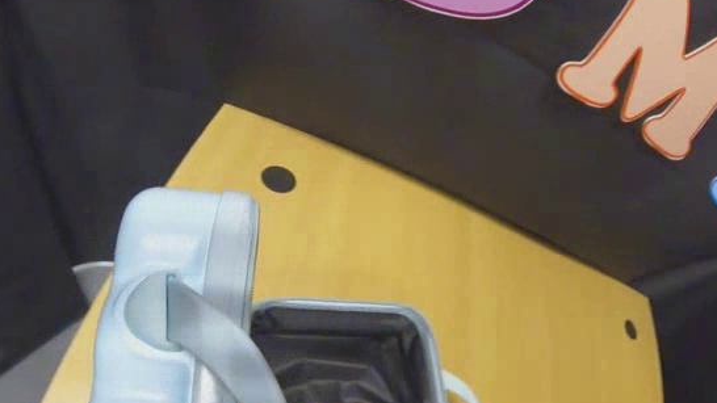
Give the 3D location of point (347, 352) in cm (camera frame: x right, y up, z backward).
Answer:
(-0.9, -19.7, -45.8)

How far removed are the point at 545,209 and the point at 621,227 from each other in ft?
0.62

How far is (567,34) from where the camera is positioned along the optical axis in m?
0.48

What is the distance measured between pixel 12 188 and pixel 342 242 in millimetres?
655

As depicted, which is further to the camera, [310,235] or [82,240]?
[82,240]

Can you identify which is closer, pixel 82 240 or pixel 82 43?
pixel 82 43

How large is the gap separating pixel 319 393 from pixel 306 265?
7.87 inches

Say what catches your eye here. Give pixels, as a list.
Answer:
- suitcase lid (156, 344)

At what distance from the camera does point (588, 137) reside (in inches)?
23.71

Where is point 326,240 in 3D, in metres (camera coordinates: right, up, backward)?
(-0.045, -0.063, -0.594)

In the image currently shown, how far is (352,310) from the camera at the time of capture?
1.451ft

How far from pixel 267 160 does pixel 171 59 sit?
24.8cm

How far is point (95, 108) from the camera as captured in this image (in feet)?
2.13

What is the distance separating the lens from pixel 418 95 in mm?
602

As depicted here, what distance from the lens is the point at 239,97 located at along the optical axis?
0.65m

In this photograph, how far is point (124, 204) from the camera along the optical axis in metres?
0.87

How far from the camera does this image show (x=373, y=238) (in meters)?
0.64
